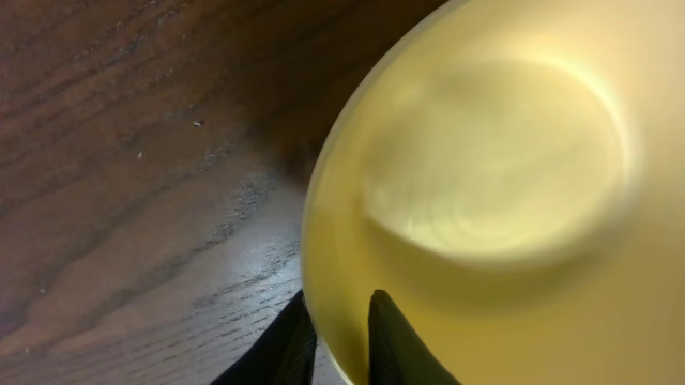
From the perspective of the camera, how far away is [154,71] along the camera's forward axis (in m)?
0.11

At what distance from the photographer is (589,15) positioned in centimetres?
8.8

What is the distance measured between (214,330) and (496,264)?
10.8cm

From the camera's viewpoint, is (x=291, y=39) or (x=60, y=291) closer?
(x=291, y=39)

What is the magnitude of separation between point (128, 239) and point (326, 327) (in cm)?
8.5

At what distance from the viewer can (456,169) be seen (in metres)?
0.10

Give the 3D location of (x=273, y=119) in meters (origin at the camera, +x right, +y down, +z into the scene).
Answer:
(-0.021, -0.023, 0.111)

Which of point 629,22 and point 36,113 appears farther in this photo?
point 36,113

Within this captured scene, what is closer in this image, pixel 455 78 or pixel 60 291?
pixel 455 78

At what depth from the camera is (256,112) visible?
110 mm

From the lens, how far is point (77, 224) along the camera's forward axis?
122 millimetres

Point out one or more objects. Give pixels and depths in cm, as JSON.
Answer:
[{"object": "yellow bowl", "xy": [483, 183], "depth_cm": 10.7}]

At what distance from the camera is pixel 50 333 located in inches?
5.38

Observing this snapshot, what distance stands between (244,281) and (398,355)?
0.08 m

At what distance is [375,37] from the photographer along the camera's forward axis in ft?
0.34

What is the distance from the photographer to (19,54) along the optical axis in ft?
0.34

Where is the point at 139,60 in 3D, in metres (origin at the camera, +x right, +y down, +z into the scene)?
(-0.061, -0.040, 0.105)

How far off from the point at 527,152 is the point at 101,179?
5.45 inches
